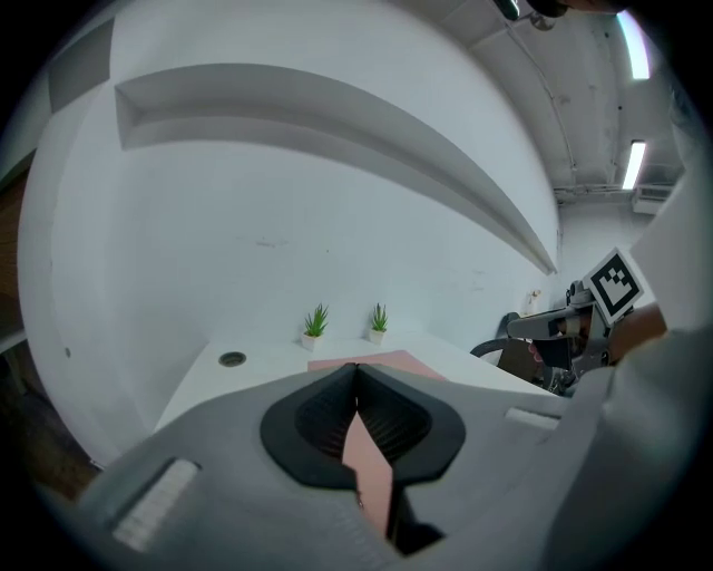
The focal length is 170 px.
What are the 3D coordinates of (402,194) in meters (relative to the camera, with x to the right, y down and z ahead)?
(0.174, -0.339, 0.585)

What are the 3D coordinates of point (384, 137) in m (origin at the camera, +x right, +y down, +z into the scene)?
(0.104, -0.543, 0.506)

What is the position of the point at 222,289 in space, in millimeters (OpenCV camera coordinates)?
(-372, 16, 392)

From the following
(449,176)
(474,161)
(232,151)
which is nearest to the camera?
(232,151)

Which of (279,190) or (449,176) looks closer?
(279,190)

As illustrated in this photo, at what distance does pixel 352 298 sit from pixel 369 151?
0.53m

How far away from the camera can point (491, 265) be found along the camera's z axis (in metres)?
0.93

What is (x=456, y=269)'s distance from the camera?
30.07 inches

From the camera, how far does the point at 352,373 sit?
100 millimetres

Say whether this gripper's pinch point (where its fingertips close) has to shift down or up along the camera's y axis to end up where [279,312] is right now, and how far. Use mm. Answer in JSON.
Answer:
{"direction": "down", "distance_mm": 32}

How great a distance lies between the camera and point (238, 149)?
1.149 ft

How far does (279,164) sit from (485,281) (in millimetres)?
1198

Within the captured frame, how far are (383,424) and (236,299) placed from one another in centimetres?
48.6

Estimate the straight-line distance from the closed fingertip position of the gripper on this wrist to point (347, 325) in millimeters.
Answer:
458

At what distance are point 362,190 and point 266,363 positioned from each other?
0.59m

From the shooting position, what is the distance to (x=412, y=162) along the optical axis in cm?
58.8

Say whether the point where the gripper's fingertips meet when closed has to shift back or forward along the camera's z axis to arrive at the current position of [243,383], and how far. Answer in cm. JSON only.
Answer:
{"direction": "forward", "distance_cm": 17.3}

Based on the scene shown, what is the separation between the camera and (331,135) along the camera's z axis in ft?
1.48

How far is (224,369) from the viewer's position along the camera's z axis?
30.1 cm

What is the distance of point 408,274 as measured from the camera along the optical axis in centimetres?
63.8

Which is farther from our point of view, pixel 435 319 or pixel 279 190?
pixel 435 319

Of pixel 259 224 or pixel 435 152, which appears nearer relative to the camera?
pixel 259 224

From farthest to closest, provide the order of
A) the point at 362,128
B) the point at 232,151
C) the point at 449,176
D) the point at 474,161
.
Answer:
the point at 449,176 → the point at 474,161 → the point at 362,128 → the point at 232,151

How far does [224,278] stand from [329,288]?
0.30 m

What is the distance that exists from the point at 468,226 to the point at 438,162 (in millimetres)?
376

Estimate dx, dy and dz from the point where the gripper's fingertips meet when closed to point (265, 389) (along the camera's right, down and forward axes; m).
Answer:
(-0.053, -0.001, -0.041)

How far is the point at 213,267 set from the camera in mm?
376
